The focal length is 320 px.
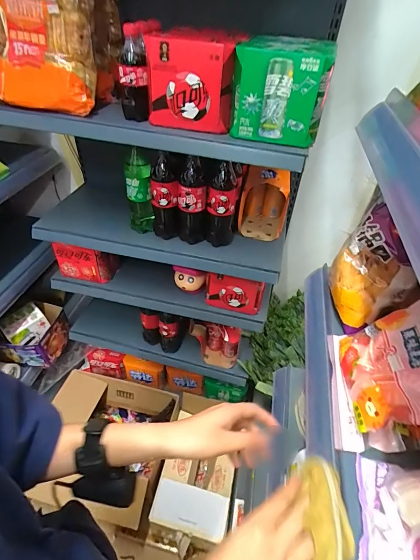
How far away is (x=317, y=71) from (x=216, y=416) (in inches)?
21.98

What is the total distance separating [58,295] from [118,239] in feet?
2.265

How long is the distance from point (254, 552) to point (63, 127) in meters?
0.742

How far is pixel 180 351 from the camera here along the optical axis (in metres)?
1.170

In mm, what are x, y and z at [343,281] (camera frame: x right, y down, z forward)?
(193, 3, 469)

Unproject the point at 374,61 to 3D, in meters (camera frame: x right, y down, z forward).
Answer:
(0.424, -0.564, 0.836)

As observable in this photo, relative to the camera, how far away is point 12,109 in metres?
0.655

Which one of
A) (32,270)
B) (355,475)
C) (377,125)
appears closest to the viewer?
(355,475)

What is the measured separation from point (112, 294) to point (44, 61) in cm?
61.3

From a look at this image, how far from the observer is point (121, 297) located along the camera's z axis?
40.07 inches

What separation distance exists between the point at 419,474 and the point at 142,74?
2.427ft

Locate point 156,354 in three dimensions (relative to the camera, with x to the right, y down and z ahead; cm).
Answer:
(-19.5, 27.5, 119.6)

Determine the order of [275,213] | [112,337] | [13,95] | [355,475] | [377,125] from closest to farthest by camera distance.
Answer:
[355,475] → [377,125] → [13,95] → [275,213] → [112,337]

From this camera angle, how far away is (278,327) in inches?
47.89

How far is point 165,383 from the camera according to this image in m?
1.306

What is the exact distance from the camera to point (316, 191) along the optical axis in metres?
1.128

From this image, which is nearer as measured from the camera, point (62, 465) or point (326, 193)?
point (62, 465)

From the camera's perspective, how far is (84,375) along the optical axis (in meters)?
1.265

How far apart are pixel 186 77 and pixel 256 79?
5.00 inches

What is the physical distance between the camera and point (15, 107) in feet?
2.140

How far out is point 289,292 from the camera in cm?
136.4

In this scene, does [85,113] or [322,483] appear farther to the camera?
[85,113]

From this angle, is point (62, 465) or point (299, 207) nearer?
point (62, 465)
